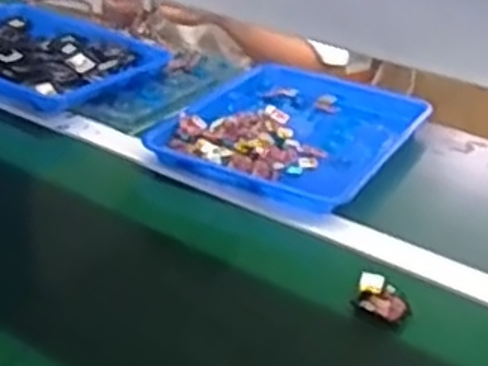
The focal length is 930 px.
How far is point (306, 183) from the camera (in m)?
1.128
